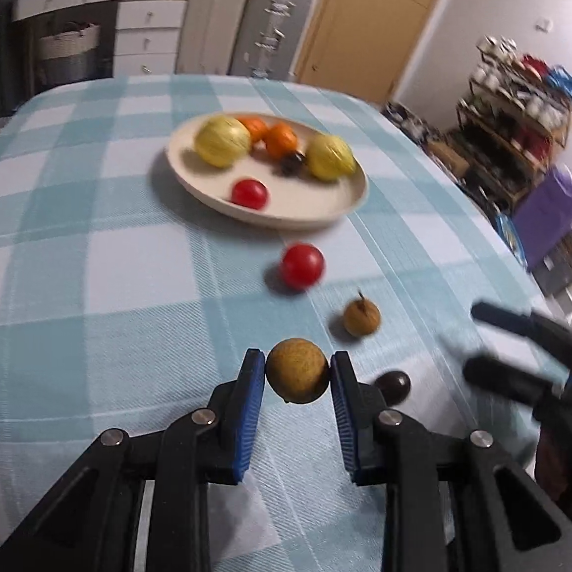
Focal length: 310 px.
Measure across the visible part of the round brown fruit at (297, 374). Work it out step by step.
Actual size ≈ 2.6 cm
Edges: (295, 338), (300, 404)
Size in pixels = sqrt((300 - 295)^2 + (404 - 338)^2) = 66 px
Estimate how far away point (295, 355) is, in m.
0.11
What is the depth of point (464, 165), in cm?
170.3
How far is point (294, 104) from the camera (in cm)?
53.2
